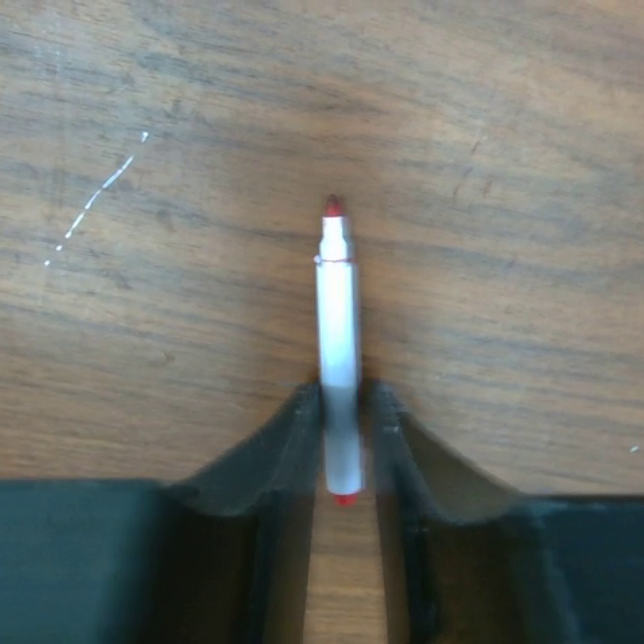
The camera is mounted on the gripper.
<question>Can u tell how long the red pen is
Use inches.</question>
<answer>3.3 inches</answer>
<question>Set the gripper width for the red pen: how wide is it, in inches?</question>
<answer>0.4 inches</answer>
